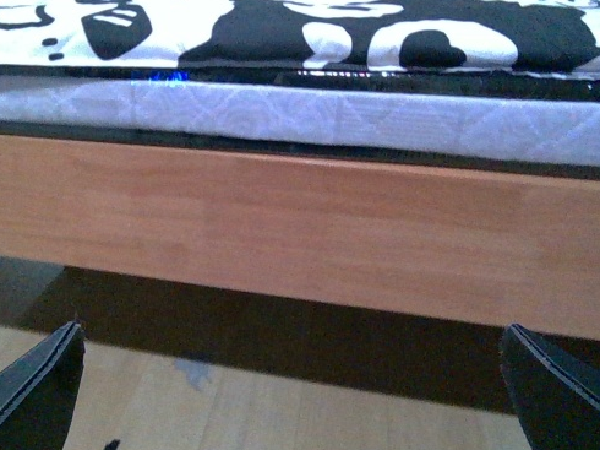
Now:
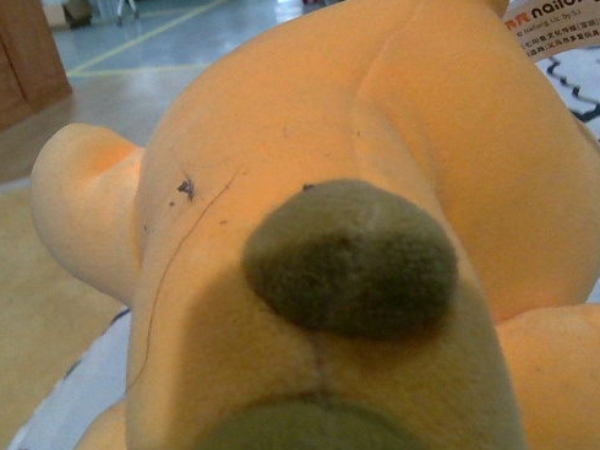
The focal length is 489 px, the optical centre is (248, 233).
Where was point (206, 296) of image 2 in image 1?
out of view
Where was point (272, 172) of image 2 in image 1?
out of view
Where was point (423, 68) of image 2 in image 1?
out of view
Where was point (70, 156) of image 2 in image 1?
out of view
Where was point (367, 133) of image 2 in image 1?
out of view
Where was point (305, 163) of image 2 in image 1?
out of view
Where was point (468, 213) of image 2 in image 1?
out of view
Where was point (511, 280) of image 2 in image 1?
out of view
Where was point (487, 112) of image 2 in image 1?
out of view
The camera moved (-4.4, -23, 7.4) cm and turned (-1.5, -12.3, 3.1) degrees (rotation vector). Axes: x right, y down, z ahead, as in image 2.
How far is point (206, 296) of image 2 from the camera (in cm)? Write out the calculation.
Same point in image 1: out of view, so can't triangulate
Depth ~ 6.3 cm
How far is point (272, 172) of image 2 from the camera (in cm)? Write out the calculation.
Same point in image 1: out of view, so can't triangulate
Depth ~ 7.1 cm
